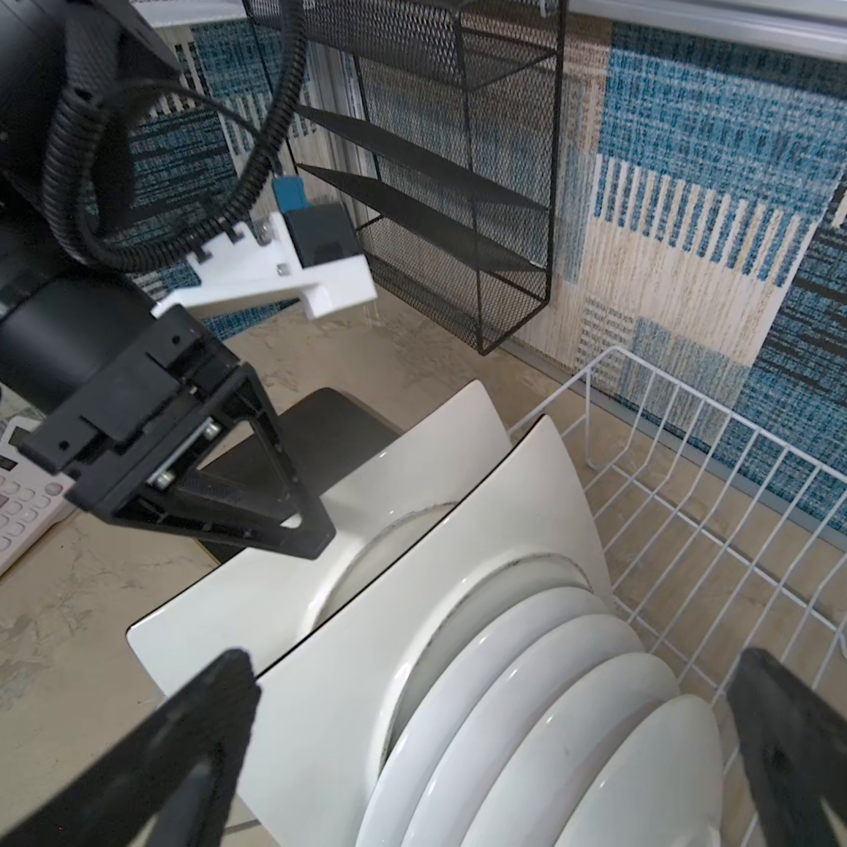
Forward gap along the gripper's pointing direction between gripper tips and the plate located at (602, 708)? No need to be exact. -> Looking down the gripper's axis, the fingertips are behind the plate located at (602, 708) by 8 cm.
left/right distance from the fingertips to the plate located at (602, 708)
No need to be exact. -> Centering the tool tip on the plate located at (602, 708) calls for a sideways translation of 5 cm right.
